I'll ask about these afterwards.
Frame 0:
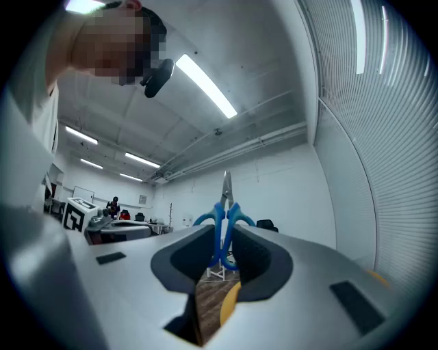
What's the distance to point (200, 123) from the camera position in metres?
2.83 m
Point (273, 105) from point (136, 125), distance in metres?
4.09 m
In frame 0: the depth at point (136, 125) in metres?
2.68 m
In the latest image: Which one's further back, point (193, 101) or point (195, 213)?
Point (195, 213)
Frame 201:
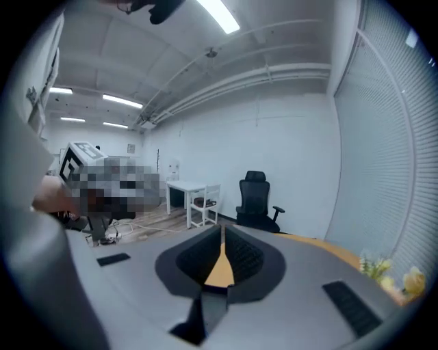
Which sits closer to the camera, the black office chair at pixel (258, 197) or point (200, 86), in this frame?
The black office chair at pixel (258, 197)
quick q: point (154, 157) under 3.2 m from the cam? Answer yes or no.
No
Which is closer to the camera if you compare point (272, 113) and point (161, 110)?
Point (272, 113)
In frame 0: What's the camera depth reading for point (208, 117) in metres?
2.65 m
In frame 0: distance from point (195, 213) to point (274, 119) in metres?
3.76 m
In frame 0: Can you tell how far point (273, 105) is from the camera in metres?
2.10 m
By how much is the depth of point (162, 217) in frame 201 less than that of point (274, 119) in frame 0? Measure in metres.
0.41 m
